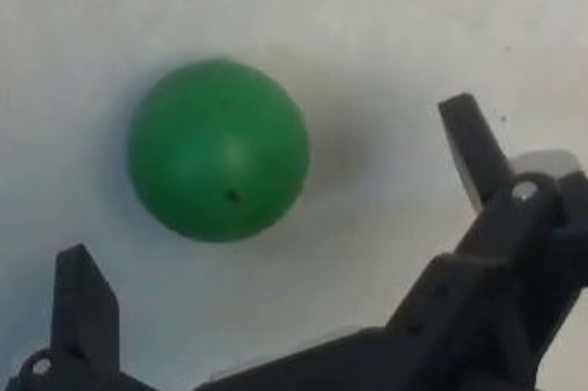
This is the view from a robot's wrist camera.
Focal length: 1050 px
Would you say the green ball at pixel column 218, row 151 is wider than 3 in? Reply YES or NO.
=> NO
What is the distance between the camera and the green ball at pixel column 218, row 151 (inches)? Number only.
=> 9.5
